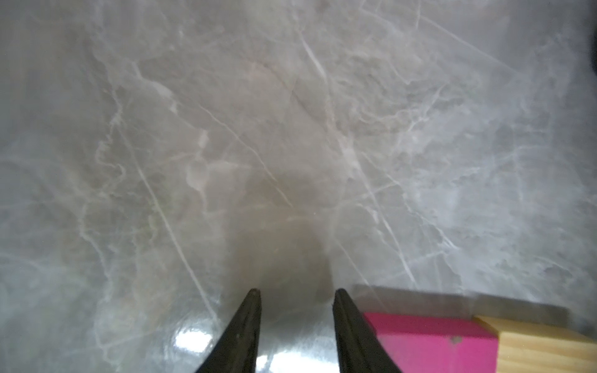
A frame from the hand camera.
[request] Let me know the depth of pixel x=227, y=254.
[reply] It's about 9.7 centimeters away.
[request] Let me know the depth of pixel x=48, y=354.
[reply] It's about 8.8 centimeters away.
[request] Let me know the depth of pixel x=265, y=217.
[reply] It's about 10.0 centimeters away.
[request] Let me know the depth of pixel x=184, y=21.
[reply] It's about 9.8 centimeters away.
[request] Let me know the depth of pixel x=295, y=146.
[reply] It's about 10.2 centimeters away.
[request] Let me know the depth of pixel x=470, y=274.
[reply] It's about 11.1 centimeters away.
